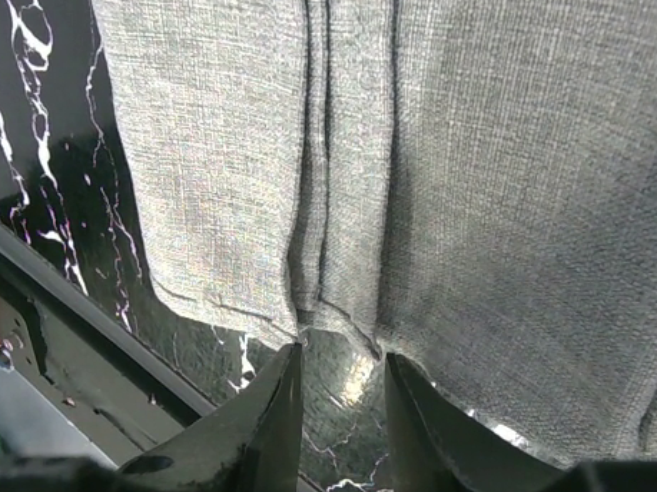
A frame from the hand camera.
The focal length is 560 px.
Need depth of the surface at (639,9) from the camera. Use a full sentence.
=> The camera's distance to the surface at (639,9) comes out to 9.0 centimetres.
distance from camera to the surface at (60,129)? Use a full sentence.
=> The distance from the camera to the surface at (60,129) is 23.5 centimetres.
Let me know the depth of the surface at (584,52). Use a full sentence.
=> The surface at (584,52) lies at roughly 9.8 centimetres from the camera.
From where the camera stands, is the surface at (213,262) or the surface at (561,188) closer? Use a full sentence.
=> Depth-wise, of the surface at (213,262) and the surface at (561,188), the nearer is the surface at (561,188).
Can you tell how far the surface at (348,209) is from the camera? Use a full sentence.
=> Relative to the camera, the surface at (348,209) sits at a depth of 14.8 centimetres.
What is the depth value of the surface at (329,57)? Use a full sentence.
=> Relative to the camera, the surface at (329,57) sits at a depth of 13.2 centimetres.
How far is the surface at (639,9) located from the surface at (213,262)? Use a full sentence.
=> The segment joining the surface at (639,9) and the surface at (213,262) has a length of 12.7 centimetres.
